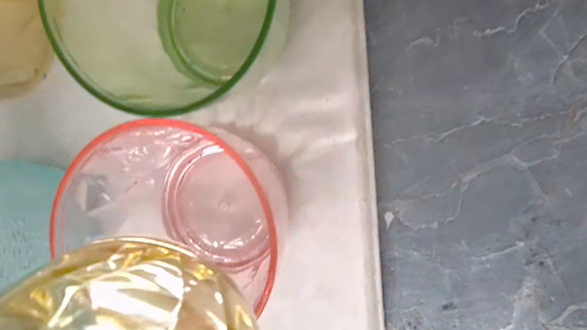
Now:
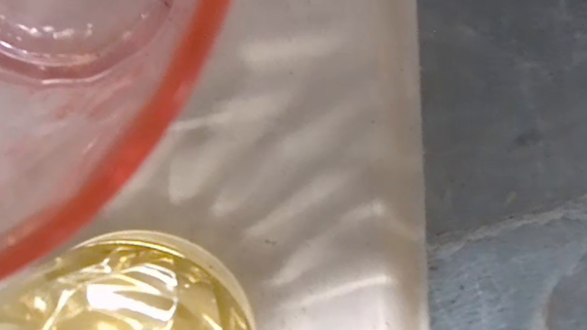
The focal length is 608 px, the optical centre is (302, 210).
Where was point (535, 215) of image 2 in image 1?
out of view
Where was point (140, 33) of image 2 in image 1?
[259, 248]
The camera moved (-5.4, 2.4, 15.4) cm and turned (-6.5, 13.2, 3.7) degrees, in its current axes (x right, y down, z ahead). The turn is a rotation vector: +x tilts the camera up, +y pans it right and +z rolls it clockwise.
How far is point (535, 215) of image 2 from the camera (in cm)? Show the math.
In image 1: out of view, so can't triangulate
Depth ≈ 15.9 cm
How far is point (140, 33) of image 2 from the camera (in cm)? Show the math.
In image 1: (259, 248)
Lens distortion: small, but non-square pixels can throw off triangulation
Depth ≈ 13.4 cm
